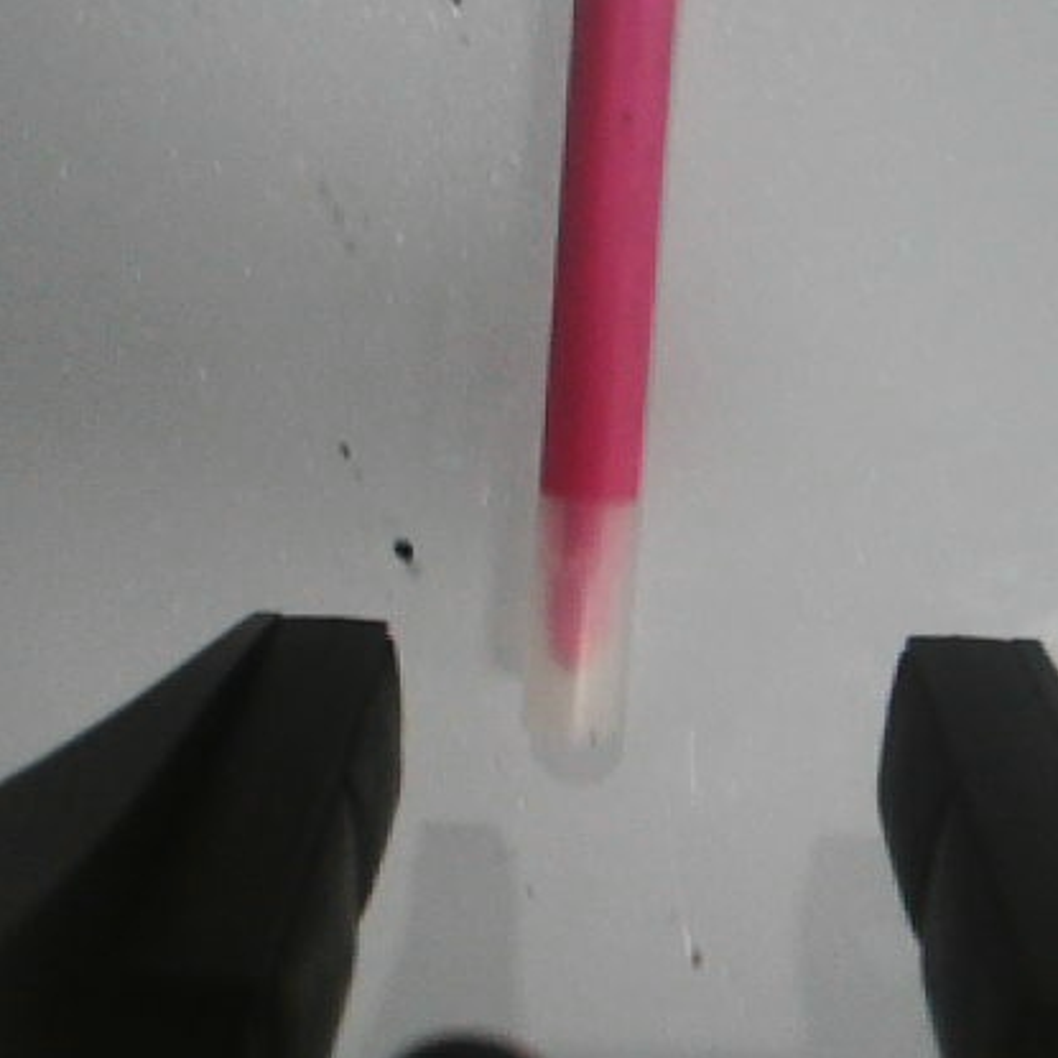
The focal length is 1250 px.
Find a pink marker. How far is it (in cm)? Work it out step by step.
Pixel: (602, 513)
Endpoints: (554, 308), (651, 315)
Size in the image = √((651 − 554)² + (315 − 308)²) = 97 px
Real size ≈ 1.5 cm
Depth = focal length × real size / size in the image = 1250 × 1.5 / 97 = 19.3 cm
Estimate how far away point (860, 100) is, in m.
0.199
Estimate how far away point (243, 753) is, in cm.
9.1
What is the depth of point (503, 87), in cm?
19.8
